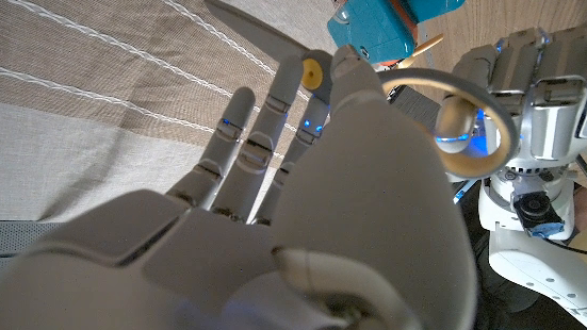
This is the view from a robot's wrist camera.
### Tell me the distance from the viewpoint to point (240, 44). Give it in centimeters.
57

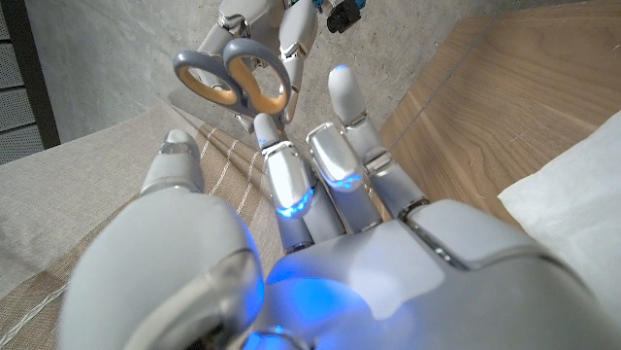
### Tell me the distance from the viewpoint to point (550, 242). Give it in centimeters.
18

